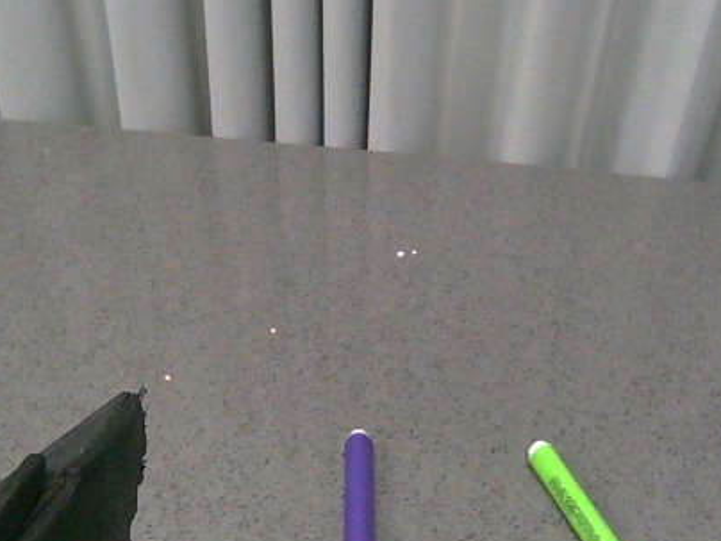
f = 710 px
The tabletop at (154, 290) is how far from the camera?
Roughly 20.4 inches.
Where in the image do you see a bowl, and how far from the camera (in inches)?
I'd need a view that shows the bowl, and this one doesn't.
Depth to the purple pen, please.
Roughly 13.1 inches.
